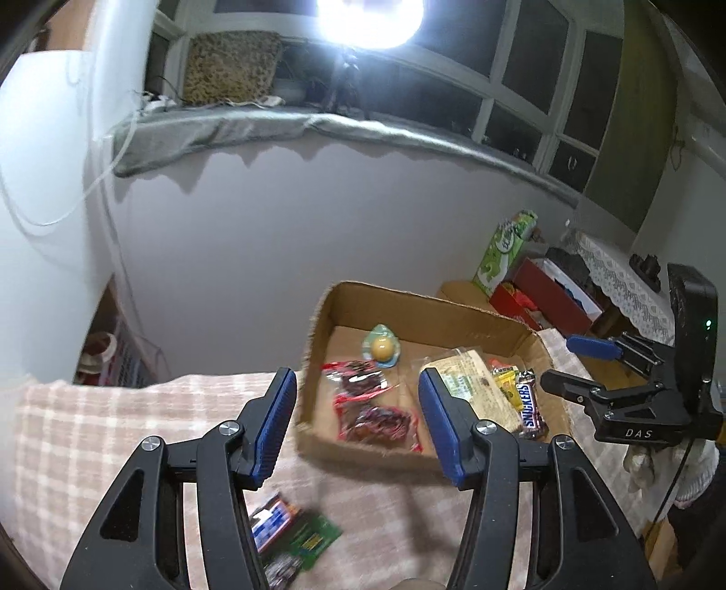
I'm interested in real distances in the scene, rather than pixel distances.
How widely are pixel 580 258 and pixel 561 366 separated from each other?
0.889 m

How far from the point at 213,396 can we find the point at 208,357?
0.629 meters

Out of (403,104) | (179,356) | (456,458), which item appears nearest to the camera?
(456,458)

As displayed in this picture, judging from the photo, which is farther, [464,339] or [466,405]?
[464,339]

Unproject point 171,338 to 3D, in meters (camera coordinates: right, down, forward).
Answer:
(-0.532, 0.105, 0.664)

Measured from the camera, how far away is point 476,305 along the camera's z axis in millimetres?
857

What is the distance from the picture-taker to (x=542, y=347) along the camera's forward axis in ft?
0.907

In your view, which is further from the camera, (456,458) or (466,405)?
(466,405)

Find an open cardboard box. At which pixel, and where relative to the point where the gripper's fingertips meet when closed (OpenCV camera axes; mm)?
(436,313), offset (88, -21, 176)

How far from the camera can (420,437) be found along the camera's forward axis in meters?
0.232

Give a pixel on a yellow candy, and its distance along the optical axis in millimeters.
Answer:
[384,350], 284 millimeters

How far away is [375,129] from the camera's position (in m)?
0.504

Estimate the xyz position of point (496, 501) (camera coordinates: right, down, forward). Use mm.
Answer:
(33, 48, 48)

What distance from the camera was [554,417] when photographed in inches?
8.71

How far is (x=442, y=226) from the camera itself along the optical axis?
29.15 inches

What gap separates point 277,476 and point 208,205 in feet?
1.688

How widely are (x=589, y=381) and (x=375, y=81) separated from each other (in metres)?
1.389

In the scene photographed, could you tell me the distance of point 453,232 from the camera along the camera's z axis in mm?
769

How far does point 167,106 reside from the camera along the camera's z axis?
19.13 inches
